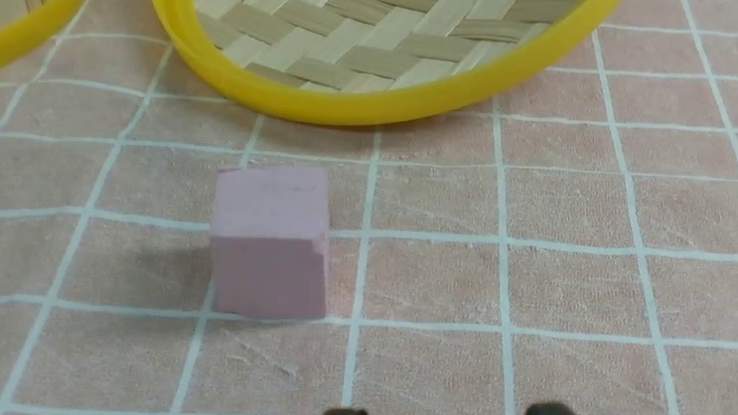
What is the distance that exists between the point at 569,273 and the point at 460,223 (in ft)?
0.143

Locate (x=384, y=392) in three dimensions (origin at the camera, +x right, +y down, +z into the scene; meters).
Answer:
(0.005, 0.055, 0.267)

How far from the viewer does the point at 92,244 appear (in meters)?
0.313

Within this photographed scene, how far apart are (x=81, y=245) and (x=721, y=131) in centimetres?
25.4

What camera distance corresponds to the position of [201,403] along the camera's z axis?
0.867ft

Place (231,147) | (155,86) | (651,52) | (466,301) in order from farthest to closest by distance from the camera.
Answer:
1. (651,52)
2. (155,86)
3. (231,147)
4. (466,301)

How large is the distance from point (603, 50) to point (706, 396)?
0.656 feet

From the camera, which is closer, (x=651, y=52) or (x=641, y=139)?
(x=641, y=139)

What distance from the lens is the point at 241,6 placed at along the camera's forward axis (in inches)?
16.70

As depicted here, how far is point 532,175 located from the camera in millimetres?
345

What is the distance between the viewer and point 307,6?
0.420m

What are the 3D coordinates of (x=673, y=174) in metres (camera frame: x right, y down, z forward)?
(0.119, -0.013, 0.347)

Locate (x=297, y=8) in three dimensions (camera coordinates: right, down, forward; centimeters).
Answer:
(-3.3, -9.1, 42.0)

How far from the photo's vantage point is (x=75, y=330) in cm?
28.5

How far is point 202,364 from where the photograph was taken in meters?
0.275

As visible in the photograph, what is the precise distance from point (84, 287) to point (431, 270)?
11.4 centimetres

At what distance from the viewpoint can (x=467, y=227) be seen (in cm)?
32.2

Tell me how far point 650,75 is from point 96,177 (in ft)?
0.786

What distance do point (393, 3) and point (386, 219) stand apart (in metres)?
0.130

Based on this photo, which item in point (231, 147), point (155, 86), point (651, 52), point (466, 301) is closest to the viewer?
point (466, 301)

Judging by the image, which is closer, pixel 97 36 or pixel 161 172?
pixel 161 172

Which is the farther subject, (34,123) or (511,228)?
(34,123)

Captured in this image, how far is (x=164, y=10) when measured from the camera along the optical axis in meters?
0.408
